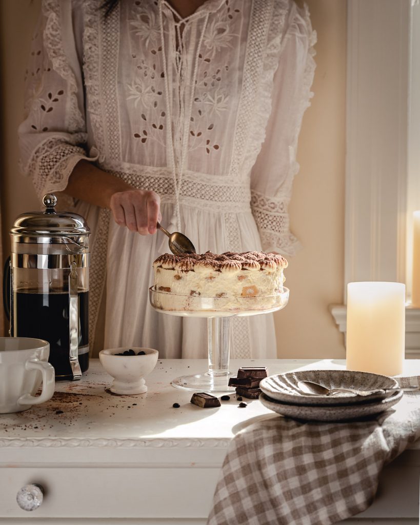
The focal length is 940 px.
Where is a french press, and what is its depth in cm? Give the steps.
Pixel: (52, 285)
Endpoints: (44, 195), (63, 378)
Span in the image = sqrt((63 - 44)**2 + (378 - 195)**2) = 184 px
Physical span ~ 26.6 cm
Distance = focal length * physical span / span in the image = 940 * 26.6 / 184 = 135.9 cm
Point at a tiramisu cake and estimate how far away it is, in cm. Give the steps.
Pixel: (218, 279)
Endpoints: (154, 282), (283, 276)
Span in the image = sqrt((283 - 154)**2 + (282 - 276)**2) = 129 px
Physical span ~ 17.6 cm
Distance = focal length * physical span / span in the image = 940 * 17.6 / 129 = 128.2 cm
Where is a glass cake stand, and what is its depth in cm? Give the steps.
Pixel: (214, 329)
Endpoints: (176, 386), (235, 298)
Span in the image = sqrt((235 - 176)**2 + (386 - 298)**2) = 106 px
Physical span ~ 14.8 cm
Distance = focal length * physical span / span in the image = 940 * 14.8 / 106 = 131.2 cm
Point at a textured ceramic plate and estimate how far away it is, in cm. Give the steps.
Pixel: (331, 409)
Endpoints: (266, 407), (400, 399)
Span in the image = sqrt((400 - 266)**2 + (407 - 399)**2) = 134 px
Physical span ~ 15.7 cm
Distance = focal length * physical span / span in the image = 940 * 15.7 / 134 = 110.1 cm
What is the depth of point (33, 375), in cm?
120.9
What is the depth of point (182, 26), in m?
1.669
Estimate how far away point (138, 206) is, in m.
1.499
